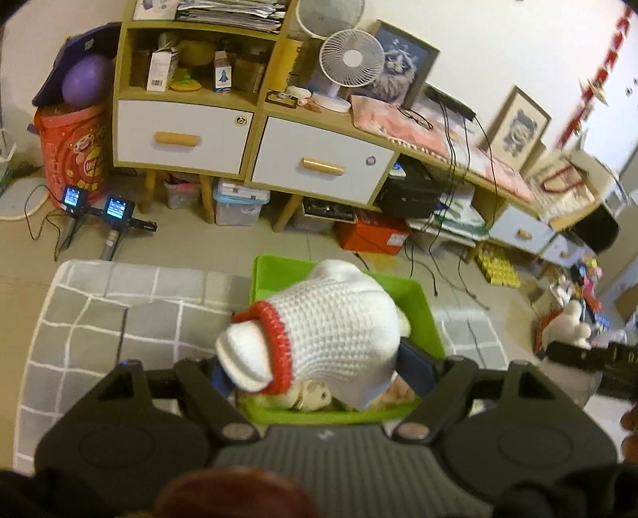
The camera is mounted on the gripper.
Distance from camera: which is greater, the grey grid-patterned cloth near (99, 302) or the green bin near (426, 314)?

the green bin

Taking the point at (485, 382) as the closer one, how much farther is the point at (101, 355), in m?

0.172 meters

For this image, determine the depth of the point at (410, 269). Answer in m.

1.110 meters

Who's closer to the camera, the point at (113, 281) or the point at (548, 167)?

the point at (113, 281)

Say the depth of the point at (309, 214). Answer in m.

0.911 meters

Check whether the distance from the camera to the point at (544, 237) is below 3 meters.

yes

